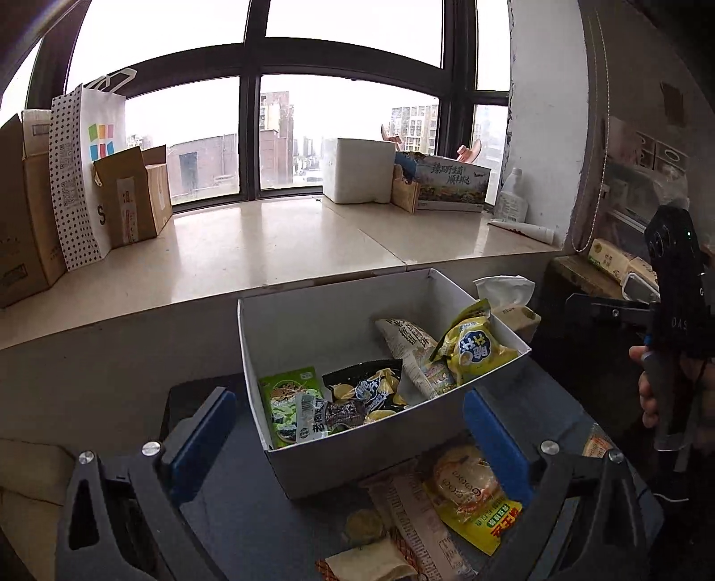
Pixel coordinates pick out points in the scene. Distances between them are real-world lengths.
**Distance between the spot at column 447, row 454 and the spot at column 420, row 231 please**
About 17.0 in.

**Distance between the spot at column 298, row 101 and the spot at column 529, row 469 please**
About 36.7 in.

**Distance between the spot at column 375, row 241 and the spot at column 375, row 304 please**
About 5.5 in.

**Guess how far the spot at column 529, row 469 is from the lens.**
It's roughly 2.3 in from the lens.

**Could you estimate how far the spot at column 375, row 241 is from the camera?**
The camera is 18.7 in from the spot at column 375, row 241.

